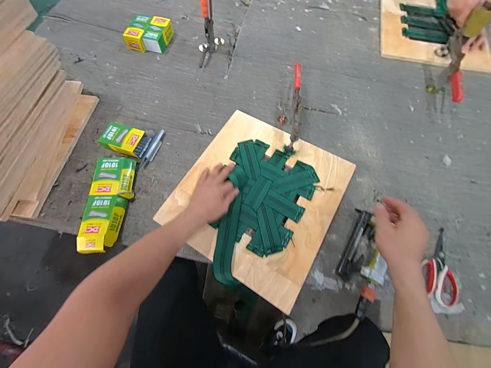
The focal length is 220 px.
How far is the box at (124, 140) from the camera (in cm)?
63.5
